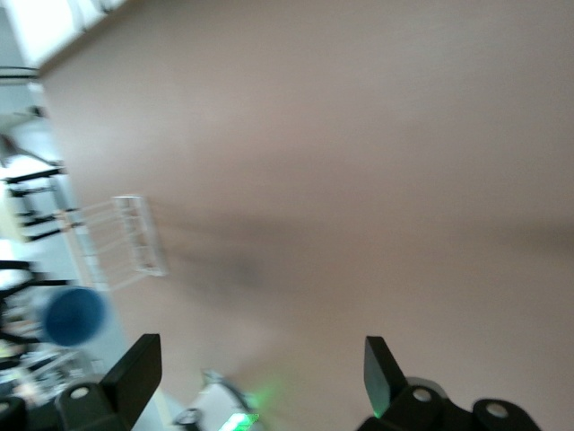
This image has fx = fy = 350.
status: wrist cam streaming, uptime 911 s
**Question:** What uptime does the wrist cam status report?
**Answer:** The reported uptime is 911 s.

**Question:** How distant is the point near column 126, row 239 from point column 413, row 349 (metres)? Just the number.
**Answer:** 0.875

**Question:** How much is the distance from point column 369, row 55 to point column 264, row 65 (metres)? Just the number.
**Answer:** 0.174

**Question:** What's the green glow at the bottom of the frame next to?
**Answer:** It's on a whitish device, between the two black gripper fingers.

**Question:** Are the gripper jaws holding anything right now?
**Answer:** No, there's nothing between the jaws.

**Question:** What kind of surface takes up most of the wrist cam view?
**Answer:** A plain beige-brown surface

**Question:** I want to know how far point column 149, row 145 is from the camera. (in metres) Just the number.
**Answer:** 0.798

